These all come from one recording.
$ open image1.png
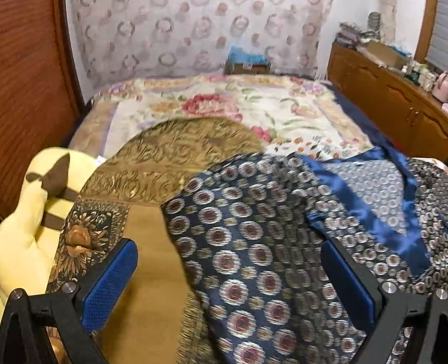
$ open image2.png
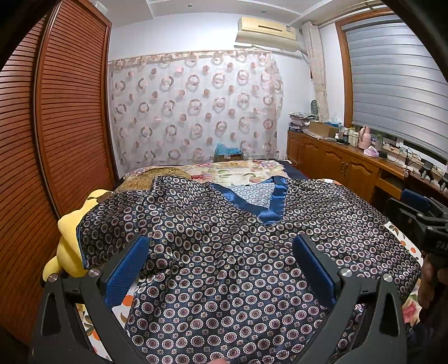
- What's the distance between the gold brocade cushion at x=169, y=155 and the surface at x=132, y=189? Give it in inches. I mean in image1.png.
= 1.9
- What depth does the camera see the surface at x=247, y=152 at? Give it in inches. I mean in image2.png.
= 83.4
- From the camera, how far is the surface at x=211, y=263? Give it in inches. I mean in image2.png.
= 9.3
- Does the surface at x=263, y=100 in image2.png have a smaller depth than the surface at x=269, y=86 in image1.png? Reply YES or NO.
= NO
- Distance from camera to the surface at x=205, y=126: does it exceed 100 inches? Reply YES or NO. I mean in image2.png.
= NO
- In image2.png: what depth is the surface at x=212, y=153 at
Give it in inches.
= 82.2
